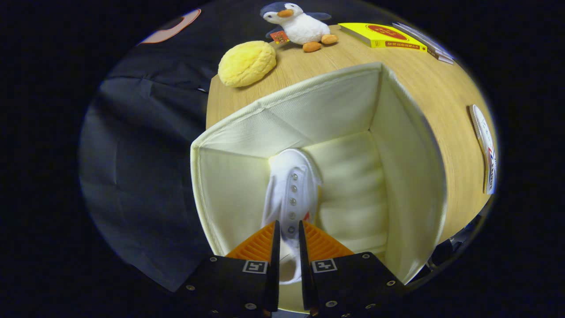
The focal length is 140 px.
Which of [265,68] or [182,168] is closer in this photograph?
[265,68]

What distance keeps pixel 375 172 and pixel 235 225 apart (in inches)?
8.02

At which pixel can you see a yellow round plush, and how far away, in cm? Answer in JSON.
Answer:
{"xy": [247, 62], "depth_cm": 22.7}

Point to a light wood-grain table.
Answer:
(423, 84)

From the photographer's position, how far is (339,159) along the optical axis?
0.677ft

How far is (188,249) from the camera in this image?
43.4 cm

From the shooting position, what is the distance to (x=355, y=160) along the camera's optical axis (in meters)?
0.197

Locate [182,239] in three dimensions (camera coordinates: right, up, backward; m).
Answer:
(-0.475, -0.390, -0.439)

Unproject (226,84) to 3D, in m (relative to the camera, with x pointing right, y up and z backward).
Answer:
(-0.148, 0.224, -0.278)

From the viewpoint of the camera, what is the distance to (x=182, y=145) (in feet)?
1.987

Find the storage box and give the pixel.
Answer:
(410,177)

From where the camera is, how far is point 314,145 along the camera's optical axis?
8.55 inches

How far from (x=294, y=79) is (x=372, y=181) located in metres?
0.279

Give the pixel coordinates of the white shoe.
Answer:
[291, 185]

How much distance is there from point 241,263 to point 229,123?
0.117 metres

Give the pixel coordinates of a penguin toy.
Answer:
[298, 24]

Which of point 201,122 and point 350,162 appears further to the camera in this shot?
point 201,122

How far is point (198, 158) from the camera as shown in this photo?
12.5 centimetres

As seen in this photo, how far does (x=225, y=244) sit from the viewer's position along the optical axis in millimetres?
119

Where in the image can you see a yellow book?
(382,35)

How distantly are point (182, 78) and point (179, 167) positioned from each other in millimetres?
529

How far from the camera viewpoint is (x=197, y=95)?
0.595m

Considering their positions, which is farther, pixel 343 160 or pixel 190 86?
pixel 190 86
